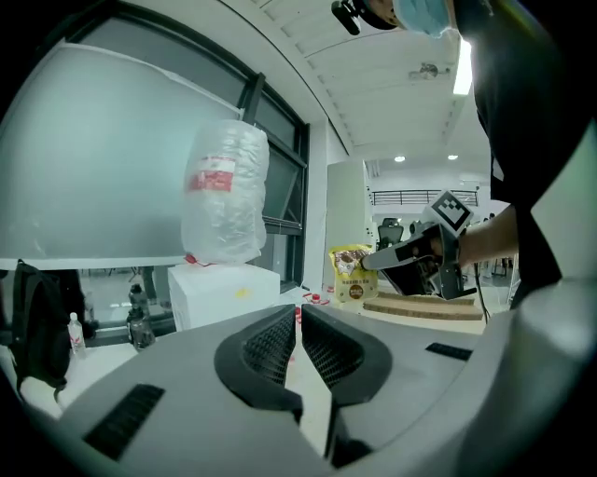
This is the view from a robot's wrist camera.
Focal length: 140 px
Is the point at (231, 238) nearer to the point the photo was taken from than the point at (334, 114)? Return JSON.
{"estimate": true}
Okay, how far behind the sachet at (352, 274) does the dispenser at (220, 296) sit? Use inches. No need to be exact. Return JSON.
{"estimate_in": 3}
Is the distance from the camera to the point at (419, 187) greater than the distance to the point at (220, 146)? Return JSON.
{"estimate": true}
